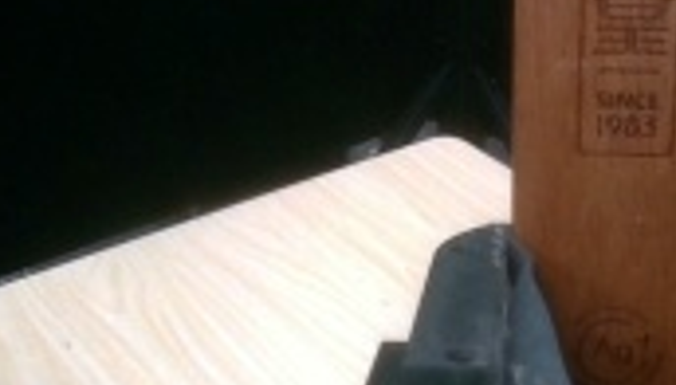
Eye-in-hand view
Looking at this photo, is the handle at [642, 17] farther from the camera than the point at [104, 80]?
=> no
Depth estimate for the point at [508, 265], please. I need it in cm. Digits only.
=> 9.4
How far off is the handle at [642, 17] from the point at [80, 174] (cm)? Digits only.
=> 97.5
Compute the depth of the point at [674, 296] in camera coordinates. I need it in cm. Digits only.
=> 9.2
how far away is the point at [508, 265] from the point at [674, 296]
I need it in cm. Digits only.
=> 2.0
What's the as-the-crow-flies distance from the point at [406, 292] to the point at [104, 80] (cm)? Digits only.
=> 49.7
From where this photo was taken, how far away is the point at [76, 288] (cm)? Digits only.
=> 67.5
